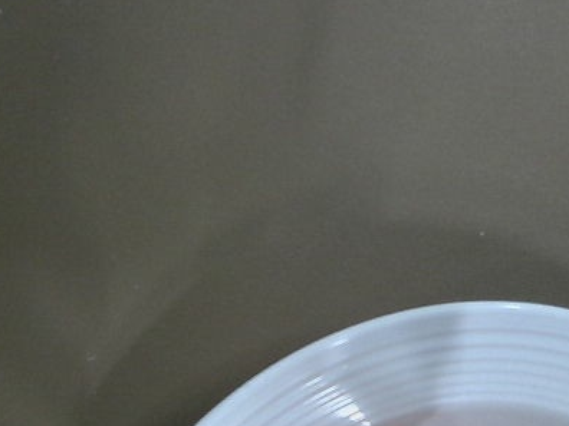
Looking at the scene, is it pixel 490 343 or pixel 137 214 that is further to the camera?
pixel 137 214

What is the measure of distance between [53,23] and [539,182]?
156 millimetres

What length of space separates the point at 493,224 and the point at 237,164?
0.275ft

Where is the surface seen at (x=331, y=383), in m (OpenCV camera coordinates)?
(0.012, 0.045, 0.172)

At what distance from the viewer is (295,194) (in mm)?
204

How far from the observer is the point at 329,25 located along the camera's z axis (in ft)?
0.67

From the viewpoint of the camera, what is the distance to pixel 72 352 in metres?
0.20

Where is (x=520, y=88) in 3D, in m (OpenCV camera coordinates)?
(0.075, -0.040, 0.212)

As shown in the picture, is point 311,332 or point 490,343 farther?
point 311,332

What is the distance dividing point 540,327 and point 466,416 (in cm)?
3.3

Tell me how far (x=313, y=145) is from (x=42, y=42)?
84 mm

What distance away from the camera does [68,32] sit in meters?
0.20

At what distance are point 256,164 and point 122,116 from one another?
0.04 metres

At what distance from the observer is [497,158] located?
21.2cm

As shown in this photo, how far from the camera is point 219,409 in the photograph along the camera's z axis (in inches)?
6.58

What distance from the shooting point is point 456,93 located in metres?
0.21

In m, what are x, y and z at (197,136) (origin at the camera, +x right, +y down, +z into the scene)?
(-0.026, -0.023, 0.201)

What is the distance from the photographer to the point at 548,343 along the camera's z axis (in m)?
0.18

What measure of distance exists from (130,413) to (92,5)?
0.395 feet

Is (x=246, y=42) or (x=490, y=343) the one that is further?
(x=246, y=42)

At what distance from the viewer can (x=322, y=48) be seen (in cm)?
20.4
